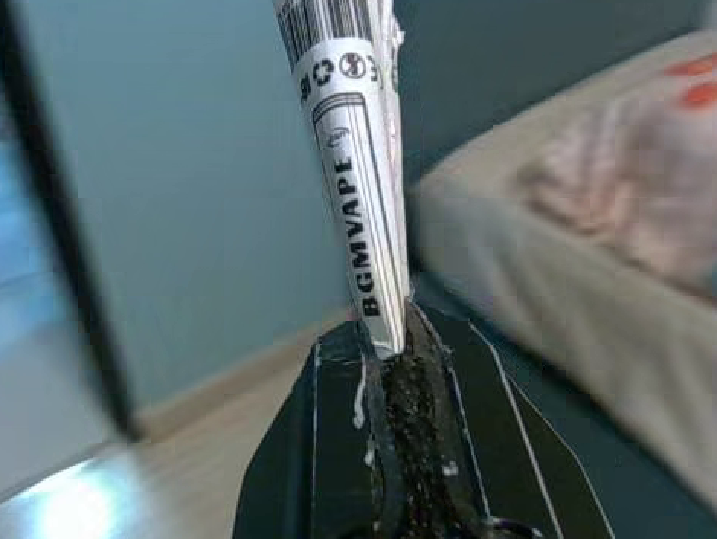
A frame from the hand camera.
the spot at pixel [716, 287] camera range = 62 centimeters
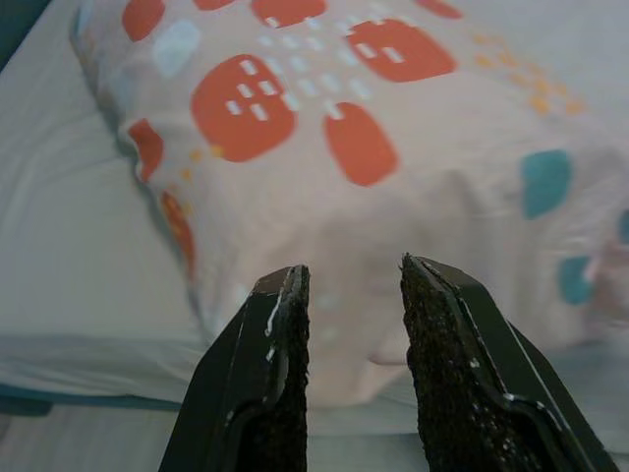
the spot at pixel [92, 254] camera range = 45 centimeters
